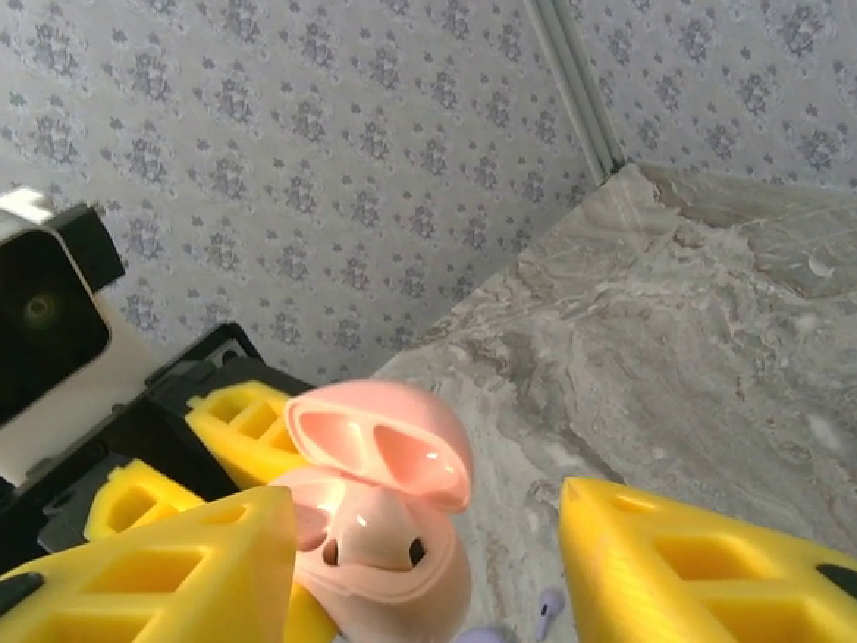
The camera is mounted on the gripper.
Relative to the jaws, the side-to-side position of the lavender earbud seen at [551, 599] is 3.7 inches right.
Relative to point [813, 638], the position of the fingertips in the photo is higher.
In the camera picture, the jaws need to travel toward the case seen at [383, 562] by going down.
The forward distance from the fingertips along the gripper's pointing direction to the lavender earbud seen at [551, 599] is 8.2 inches.
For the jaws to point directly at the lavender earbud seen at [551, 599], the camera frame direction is down.
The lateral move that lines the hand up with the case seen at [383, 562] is 0.3 inches left.
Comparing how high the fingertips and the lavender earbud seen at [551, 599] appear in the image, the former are higher.
